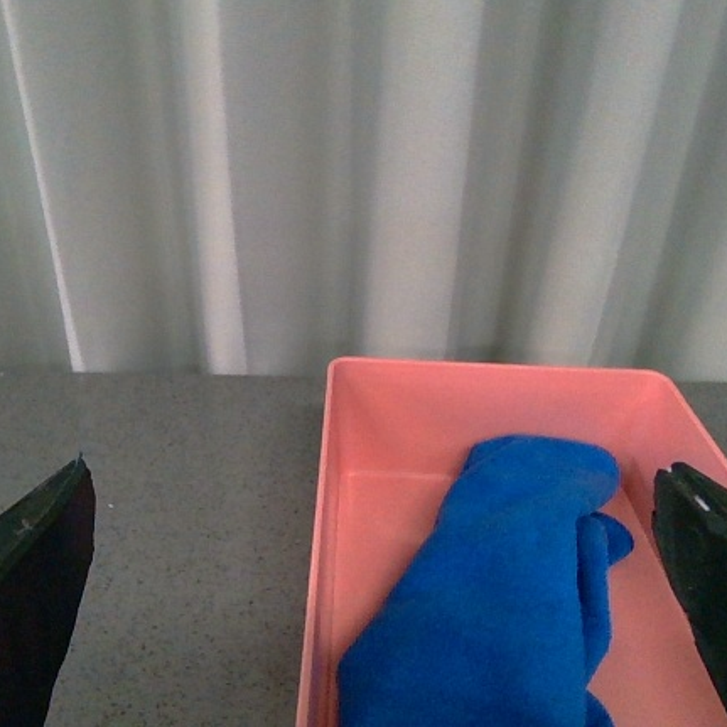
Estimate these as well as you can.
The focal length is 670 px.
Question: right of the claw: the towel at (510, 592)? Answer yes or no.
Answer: Yes.

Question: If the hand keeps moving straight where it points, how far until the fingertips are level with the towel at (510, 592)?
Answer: Approx. 17.9 centimeters.

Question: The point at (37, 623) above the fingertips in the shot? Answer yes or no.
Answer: No.

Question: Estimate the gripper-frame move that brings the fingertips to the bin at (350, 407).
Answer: 2.4 centimeters to the right, 24.2 centimeters down and 34.4 centimeters forward.

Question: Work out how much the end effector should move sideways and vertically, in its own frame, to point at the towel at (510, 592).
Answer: 10.7 centimeters to the right and 24.9 centimeters down.

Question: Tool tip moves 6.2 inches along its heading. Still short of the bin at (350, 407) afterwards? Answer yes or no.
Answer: Yes.

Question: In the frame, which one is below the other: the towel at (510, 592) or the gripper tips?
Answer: The towel at (510, 592).

